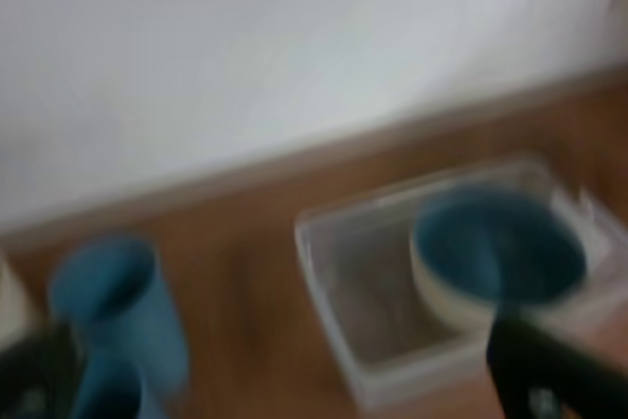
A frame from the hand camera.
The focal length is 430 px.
### For someone facing the lens head-on, which arm, left or right, could reach the cup without crossing their body?
1) left 2) right
2

### If the arm jogs its gripper a bit to the left in the camera image, does that move it toward or away from the cup?
1) toward 2) away from
1

